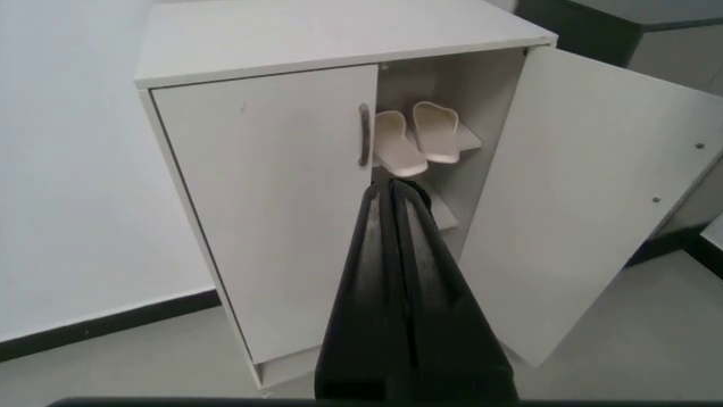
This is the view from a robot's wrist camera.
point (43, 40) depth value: 52.0 cm
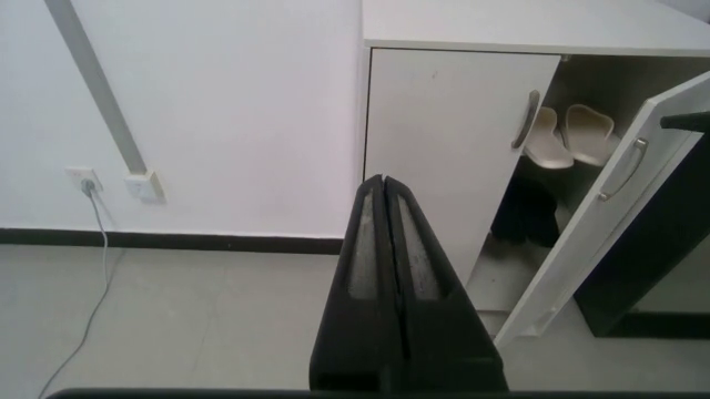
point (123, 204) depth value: 99.5 cm
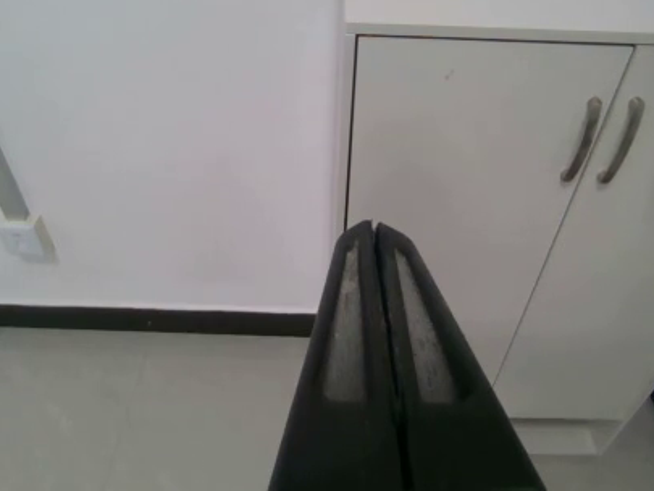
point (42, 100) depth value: 77.8 cm
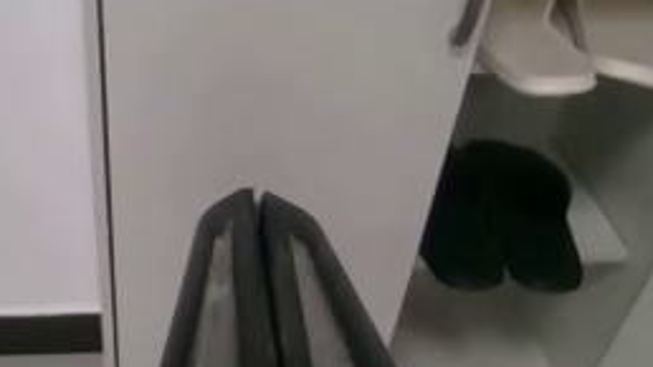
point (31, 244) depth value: 90.8 cm
